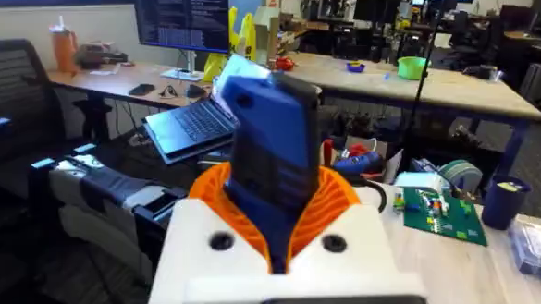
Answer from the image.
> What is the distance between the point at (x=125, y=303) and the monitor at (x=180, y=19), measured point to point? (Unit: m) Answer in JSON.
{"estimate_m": 1.48}
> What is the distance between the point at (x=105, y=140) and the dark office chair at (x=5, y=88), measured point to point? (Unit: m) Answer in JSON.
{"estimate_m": 0.63}
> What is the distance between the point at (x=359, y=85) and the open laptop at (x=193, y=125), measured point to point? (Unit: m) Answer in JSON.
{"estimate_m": 1.31}
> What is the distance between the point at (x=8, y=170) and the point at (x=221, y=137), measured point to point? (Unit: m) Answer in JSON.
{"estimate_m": 1.22}
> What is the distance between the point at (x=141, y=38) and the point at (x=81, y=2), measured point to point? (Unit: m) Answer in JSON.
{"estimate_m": 0.68}
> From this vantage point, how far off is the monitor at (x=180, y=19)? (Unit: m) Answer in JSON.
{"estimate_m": 1.89}
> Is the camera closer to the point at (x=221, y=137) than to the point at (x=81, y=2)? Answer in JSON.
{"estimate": true}
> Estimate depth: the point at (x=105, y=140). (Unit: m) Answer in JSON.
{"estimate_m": 2.23}
